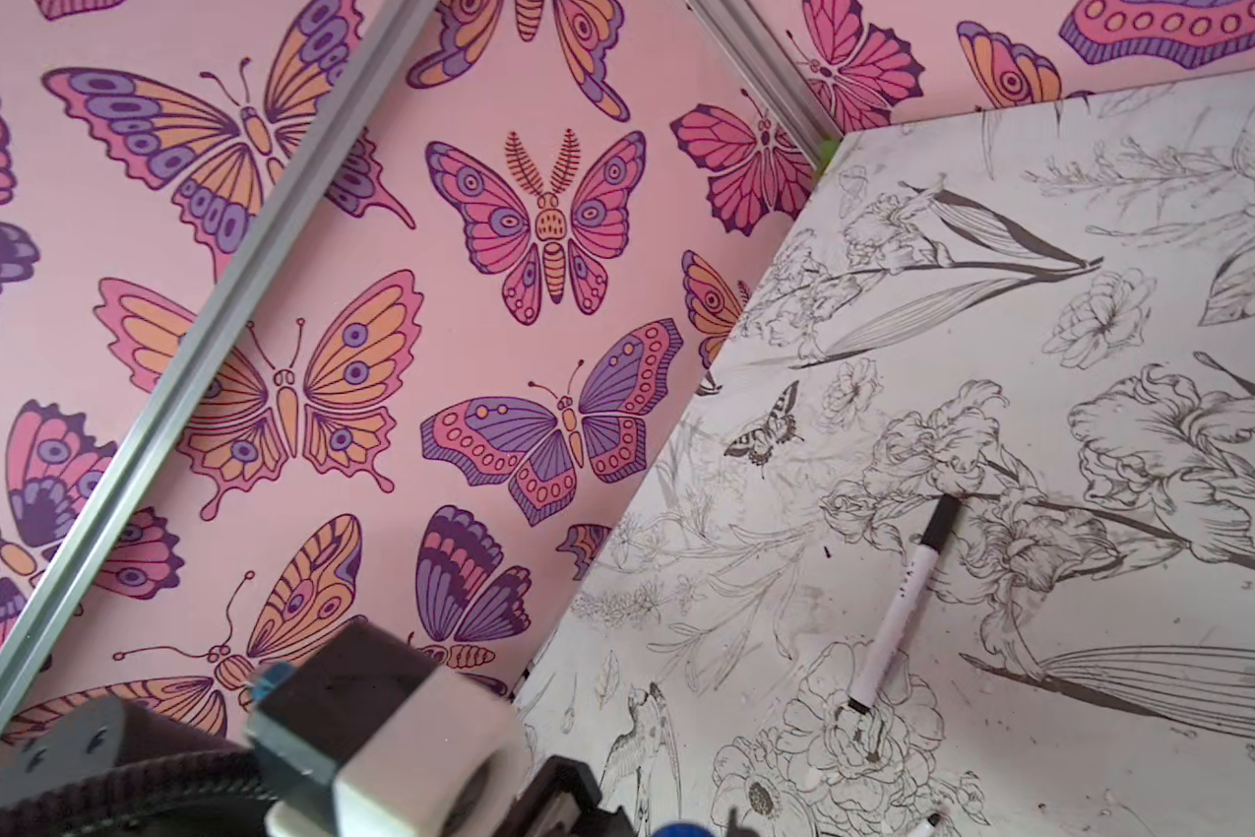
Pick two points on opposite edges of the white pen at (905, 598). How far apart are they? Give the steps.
Real span: about 13.7 cm
Edge pixels: (855, 709), (953, 496)
Apparent span = sqrt((953 - 855)^2 + (709 - 496)^2) = 234 px
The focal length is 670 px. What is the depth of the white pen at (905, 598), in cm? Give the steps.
Distance = focal length * real span / apparent span = 670 * 13.7 / 234 = 39.2 cm
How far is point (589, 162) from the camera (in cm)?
65.4
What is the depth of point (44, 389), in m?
0.522
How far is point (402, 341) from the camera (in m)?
0.624
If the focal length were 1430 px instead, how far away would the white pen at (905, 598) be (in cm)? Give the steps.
Distance = focal length * real span / apparent span = 1430 * 13.7 / 234 = 83.7 cm
